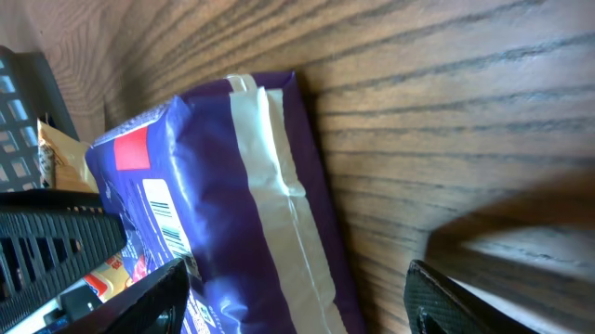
(1) Please determine the vector pointing from the gripper's fingertips to the barcode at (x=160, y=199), with components in metres along the camera axes (x right, y down, z forward).
Solution: (-0.042, -0.024, 0.000)
(2) Give the purple pack's location relative to the fingertip point as (x, y, z) in metres; axes follow the camera with x right, y down, z forward.
Solution: (-0.024, -0.034, -0.014)
